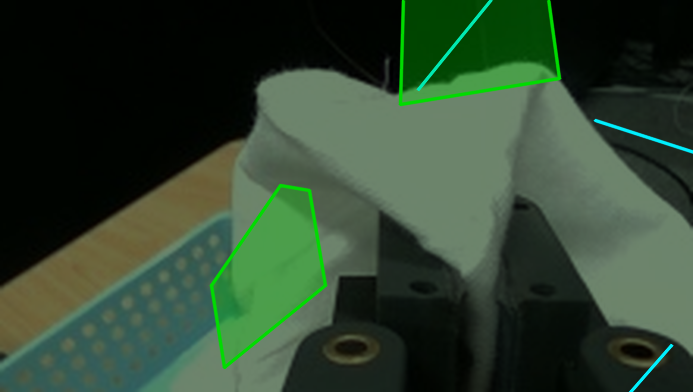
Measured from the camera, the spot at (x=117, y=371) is 0.47 metres away.
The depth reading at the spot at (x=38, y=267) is 0.64 metres.
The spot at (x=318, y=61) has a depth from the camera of 1.70 metres.
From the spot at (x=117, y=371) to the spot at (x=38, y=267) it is 0.22 metres.
